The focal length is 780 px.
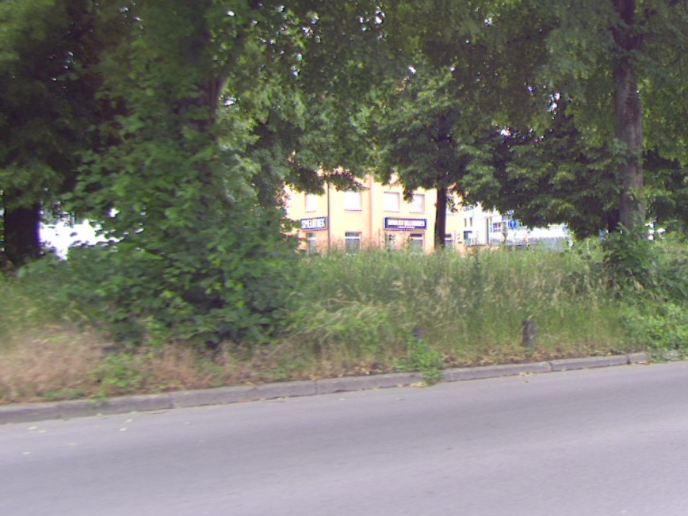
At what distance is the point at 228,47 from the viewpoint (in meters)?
9.80

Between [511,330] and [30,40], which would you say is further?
[30,40]

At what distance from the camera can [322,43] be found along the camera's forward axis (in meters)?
10.0

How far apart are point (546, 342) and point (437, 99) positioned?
66.8 feet

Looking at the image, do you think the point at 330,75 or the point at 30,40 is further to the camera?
the point at 30,40

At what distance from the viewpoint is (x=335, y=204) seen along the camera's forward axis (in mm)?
65987

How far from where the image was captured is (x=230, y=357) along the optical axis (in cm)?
798

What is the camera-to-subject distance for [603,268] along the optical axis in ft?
40.1

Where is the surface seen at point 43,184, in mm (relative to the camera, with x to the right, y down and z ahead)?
(-5001, -1204, 13639)

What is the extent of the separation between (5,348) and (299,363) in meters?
2.72

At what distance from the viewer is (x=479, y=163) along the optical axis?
28123mm

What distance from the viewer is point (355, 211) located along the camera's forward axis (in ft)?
221

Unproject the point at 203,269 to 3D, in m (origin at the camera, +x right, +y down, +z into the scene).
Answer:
(-1.48, 0.11, 8.56)

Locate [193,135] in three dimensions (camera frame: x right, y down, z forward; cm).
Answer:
(-170, -135, 913)

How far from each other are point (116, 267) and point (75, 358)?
2.11 m

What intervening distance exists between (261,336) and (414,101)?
893 inches

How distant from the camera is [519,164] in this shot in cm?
2766

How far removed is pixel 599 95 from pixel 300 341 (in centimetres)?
991

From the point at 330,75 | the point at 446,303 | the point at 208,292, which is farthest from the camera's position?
the point at 330,75

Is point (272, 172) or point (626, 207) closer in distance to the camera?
point (626, 207)

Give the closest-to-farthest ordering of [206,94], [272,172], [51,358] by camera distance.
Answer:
[51,358], [206,94], [272,172]

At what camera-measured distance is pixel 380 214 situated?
68.4 meters

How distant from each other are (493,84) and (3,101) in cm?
918
